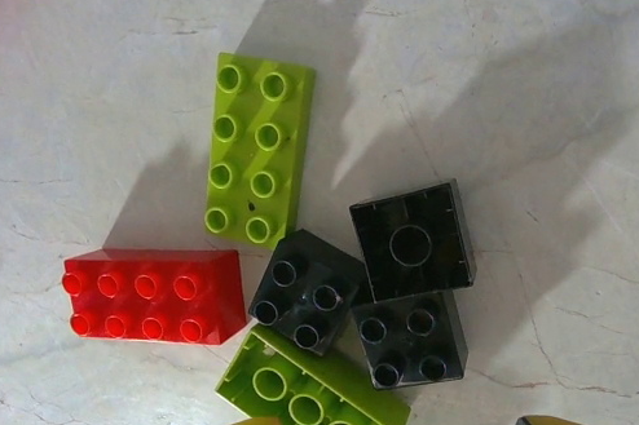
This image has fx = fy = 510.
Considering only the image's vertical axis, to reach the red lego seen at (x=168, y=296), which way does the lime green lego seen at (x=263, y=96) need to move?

down

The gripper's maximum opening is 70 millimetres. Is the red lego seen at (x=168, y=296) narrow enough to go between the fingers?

yes

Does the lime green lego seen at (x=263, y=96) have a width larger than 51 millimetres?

no

